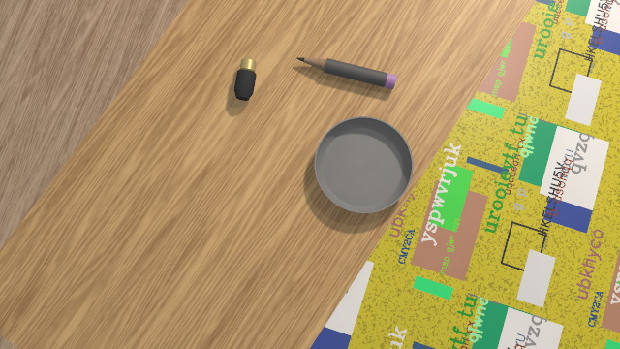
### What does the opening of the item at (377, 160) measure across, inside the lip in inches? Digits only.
3.5

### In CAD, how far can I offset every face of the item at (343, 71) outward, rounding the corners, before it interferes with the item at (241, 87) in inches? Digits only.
1.6

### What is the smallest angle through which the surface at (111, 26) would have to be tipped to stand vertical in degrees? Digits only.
90

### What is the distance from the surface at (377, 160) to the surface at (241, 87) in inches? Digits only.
5.8

